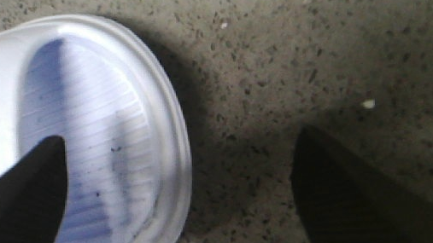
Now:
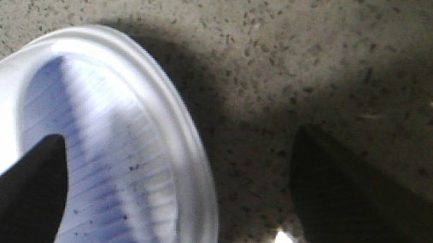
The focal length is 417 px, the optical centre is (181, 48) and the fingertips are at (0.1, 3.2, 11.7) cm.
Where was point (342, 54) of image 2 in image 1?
[293, 56]
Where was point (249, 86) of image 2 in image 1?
[211, 76]
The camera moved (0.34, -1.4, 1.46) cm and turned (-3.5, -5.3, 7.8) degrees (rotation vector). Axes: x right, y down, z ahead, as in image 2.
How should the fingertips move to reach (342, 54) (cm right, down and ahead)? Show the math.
In image 1: (293, 56)
Lens distortion: small
Without the rotation = (293, 56) rotated by (3.5, 5.3, -7.8) degrees = (334, 12)
Disparity in y = 12 - 54 = -42 px
Pixels from centre = 12 - 48 = -36 px
Depth = (focal length * move down - pixels from centre * move ahead) / disparity = (417 * (-1.4) - (-36) * 1.46) / (-42) = (-583.8 - (-52.56)) / (-42) = -531.24 / (-42) = 12.6 cm
Right of the camera = (x - centre x) * depth / focal length = (342 - 181) * 12.6 / 417 = 4.9 cm
Down from the camera = (y - centre y) * depth / focal length = (54 - 48) * 12.6 / 417 = 0.2 cm
From the fingertips = (right, down, depth) - fingertips = (4.9, 0.2, 12.6) - (0.1, 3.2, 11.7) = (4.8, -3.0, 0.9) cm
Between the fingers? no
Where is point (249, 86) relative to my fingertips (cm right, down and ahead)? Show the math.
In image 1: (211, 76)
Lens distortion: small
Without the rotation = (211, 76) rotated by (3.5, 5.3, -7.8) degrees = (252, 44)
Disparity in y = 44 - 86 = -42 px
Pixels from centre = 44 - 48 = -4 px
Depth = (focal length * move down - pixels from centre * move ahead) / disparity = (417 * (-1.4) - (-4) * 1.46) / (-42) = (-583.8 - (-5.84)) / (-42) = -577.96 / (-42) = 13.8 cm
Right of the camera = (x - centre x) * depth / focal length = (249 - 181) * 13.8 / 417 = 2.3 cm
Down from the camera = (y - centre y) * depth / focal length = (86 - 48) * 13.8 / 417 = 1.3 cm
From the fingertips = (right, down, depth) - fingertips = (2.3, 1.3, 13.8) - (0.1, 3.2, 11.7) = (2.2, -1.9, 2.1) cm
Between the fingers? no
